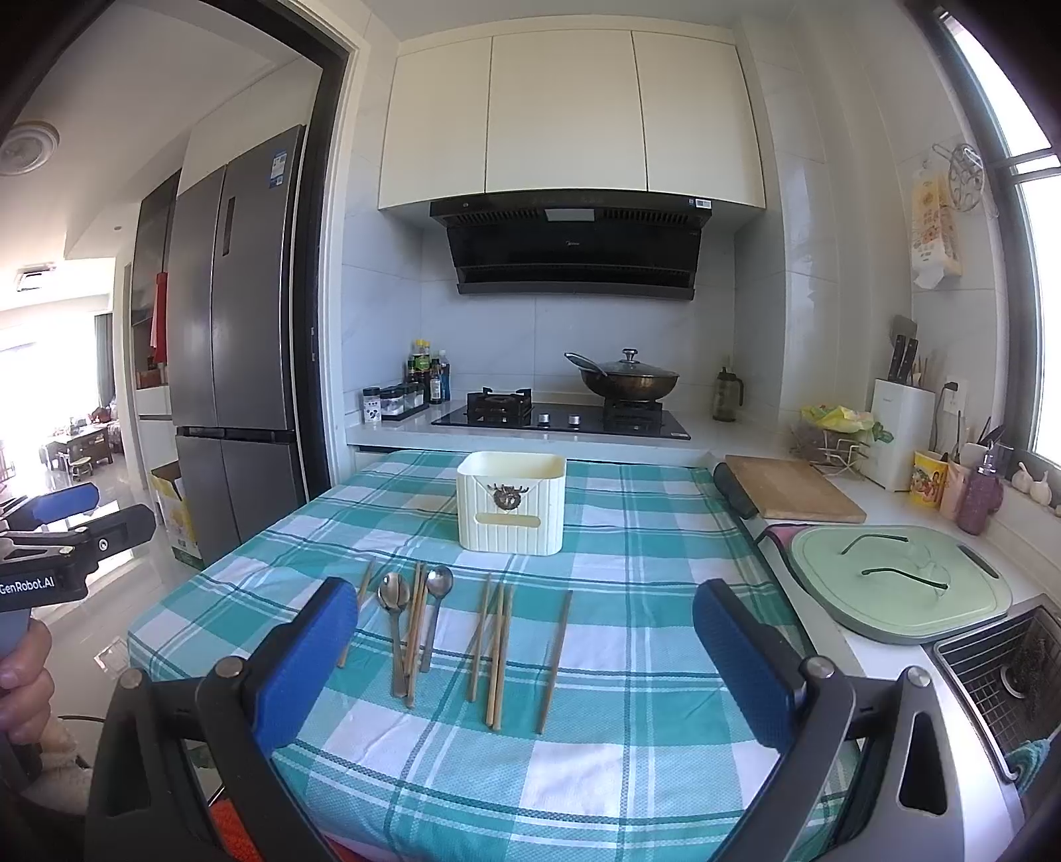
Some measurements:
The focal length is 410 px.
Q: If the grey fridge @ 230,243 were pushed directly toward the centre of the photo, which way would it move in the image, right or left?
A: Right.
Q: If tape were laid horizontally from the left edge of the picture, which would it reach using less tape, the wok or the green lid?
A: The wok.
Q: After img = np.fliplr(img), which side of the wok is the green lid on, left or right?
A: Left.
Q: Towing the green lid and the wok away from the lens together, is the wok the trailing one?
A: No.
